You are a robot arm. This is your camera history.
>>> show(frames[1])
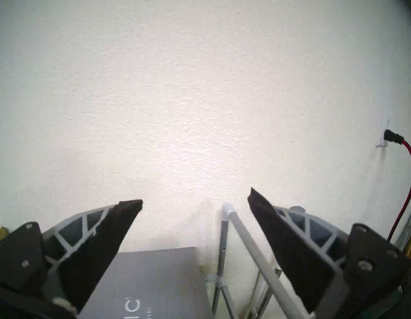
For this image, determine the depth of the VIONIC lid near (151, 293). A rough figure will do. The camera is 20 cm from the VIONIC lid near (151, 293).
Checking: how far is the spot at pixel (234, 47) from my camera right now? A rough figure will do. Roughly 25 cm from the viewpoint.
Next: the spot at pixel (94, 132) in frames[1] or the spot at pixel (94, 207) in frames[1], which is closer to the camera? The spot at pixel (94, 132) in frames[1] is closest.
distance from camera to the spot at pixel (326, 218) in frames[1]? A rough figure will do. 43 cm or so.
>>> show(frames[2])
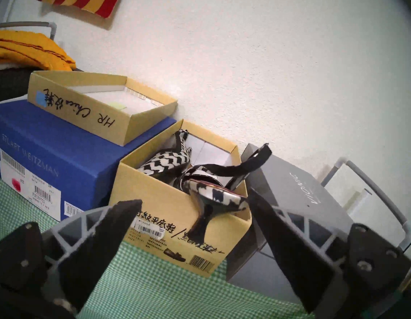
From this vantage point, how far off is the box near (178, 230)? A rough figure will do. Roughly 18 cm from the viewpoint.
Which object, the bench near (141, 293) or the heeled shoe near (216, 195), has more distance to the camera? The more distant is the bench.
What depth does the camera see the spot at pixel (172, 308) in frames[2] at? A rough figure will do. Roughly 23 cm.
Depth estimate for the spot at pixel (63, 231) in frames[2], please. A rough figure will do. The spot at pixel (63, 231) in frames[2] sits about 6 cm away.
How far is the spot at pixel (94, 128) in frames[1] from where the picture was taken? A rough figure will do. 24 cm, roughly.
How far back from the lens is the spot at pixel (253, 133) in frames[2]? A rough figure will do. Depth: 46 cm.
